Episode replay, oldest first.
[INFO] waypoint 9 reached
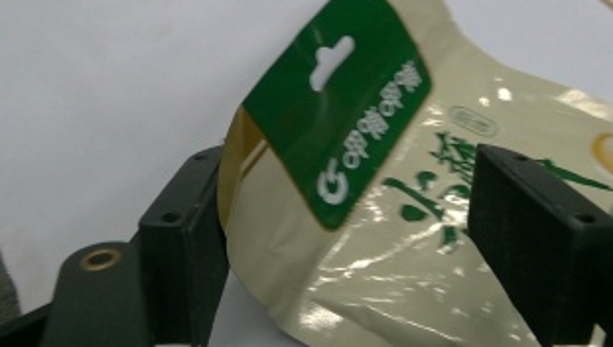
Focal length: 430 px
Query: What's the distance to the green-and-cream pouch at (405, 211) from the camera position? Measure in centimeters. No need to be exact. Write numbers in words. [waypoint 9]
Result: Fourteen centimetres
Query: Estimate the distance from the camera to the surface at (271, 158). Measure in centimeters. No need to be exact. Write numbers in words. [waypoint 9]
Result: Twelve centimetres
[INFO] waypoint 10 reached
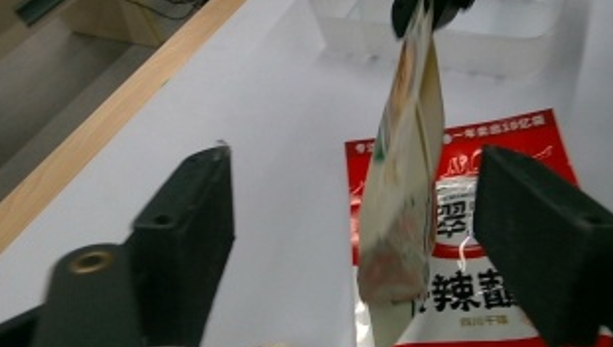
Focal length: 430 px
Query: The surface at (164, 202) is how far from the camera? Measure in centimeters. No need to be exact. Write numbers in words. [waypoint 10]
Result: Eight centimetres
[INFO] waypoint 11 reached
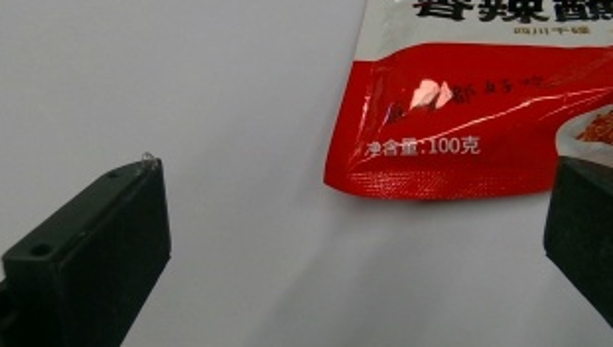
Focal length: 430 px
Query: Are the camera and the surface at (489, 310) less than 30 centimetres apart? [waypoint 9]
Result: Yes
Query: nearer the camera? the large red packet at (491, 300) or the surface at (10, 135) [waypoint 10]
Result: The large red packet at (491, 300)
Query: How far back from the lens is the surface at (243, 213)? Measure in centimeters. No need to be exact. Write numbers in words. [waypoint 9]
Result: Nine centimetres
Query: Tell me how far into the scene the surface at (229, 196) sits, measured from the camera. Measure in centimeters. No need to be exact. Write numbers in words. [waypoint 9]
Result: Nine centimetres
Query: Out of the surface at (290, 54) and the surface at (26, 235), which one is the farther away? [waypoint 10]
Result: The surface at (290, 54)
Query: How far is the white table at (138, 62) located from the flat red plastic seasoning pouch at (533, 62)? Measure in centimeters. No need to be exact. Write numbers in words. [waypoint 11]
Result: Eighteen centimetres
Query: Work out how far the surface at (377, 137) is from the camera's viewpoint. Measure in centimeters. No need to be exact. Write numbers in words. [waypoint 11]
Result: Fifteen centimetres
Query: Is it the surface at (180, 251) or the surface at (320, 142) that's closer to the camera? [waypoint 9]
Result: The surface at (180, 251)
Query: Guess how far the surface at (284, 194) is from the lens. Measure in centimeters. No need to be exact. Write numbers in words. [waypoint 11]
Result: Sixteen centimetres
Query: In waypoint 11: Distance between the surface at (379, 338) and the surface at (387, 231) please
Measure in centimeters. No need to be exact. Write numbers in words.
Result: Three centimetres
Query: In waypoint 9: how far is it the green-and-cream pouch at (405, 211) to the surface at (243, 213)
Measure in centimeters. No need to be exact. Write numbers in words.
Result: Six centimetres
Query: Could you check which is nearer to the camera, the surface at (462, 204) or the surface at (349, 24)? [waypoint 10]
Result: The surface at (462, 204)
